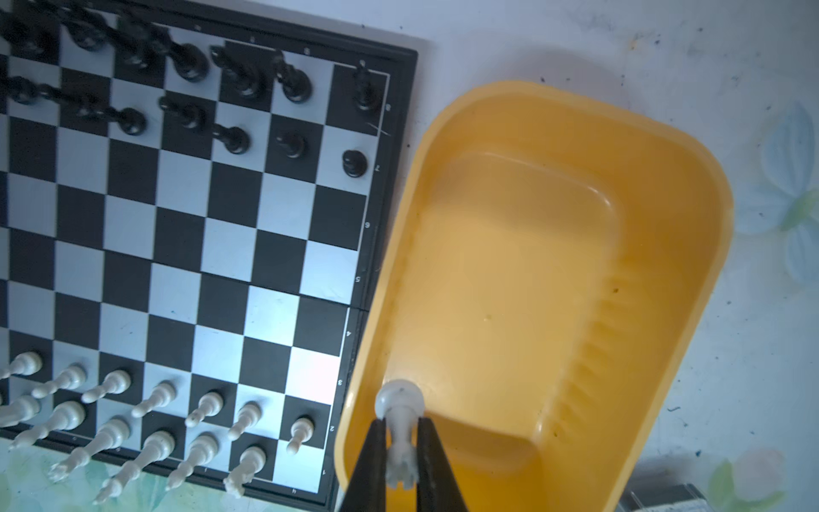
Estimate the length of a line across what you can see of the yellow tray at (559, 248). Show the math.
Real size ≈ 16.3 cm
Opposite edges: (382, 269), (682, 355)
Size in pixels = sqrt((682 - 382)^2 + (355 - 269)^2) = 312 px
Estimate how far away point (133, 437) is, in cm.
22.2
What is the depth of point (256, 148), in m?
0.19
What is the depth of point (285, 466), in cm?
22.0
